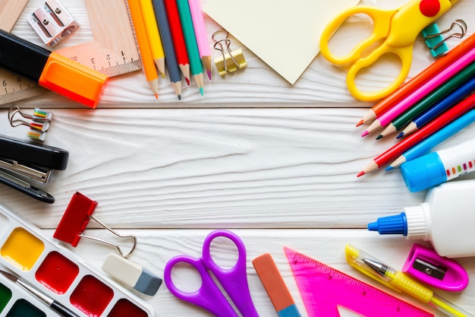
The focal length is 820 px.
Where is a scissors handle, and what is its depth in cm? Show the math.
Pixel: (363, 45)
Edges: (321, 52), (394, 10)
Size in the image = sqrt((394 - 321)**2 + (52 - 10)**2) = 84 px
True size ~ 5.4 cm
Depth = focal length * true size / size in the image = 820 * 5.4 / 84 = 52.7 cm
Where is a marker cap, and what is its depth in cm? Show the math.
Pixel: (73, 80)
Edges: (44, 67), (101, 93)
Size in the image = sqrt((101 - 44)**2 + (93 - 67)**2) = 63 px
True size ~ 4.0 cm
Depth = focal length * true size / size in the image = 820 * 4.0 / 63 = 52.1 cm
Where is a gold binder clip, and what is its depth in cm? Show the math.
Pixel: (228, 57)
Edges: (217, 30), (234, 71)
Size in the image = sqrt((234 - 217)**2 + (71 - 30)**2) = 44 px
True size ~ 2.8 cm
Depth = focal length * true size / size in the image = 820 * 2.8 / 44 = 52.2 cm
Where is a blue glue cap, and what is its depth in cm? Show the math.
Pixel: (423, 172)
Edges: (404, 179), (443, 166)
Size in the image = sqrt((443 - 404)**2 + (179 - 166)**2) = 41 px
True size ~ 2.6 cm
Depth = focal length * true size / size in the image = 820 * 2.6 / 41 = 52.0 cm
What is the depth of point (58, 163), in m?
0.526
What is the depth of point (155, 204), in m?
0.542
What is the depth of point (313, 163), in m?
0.535
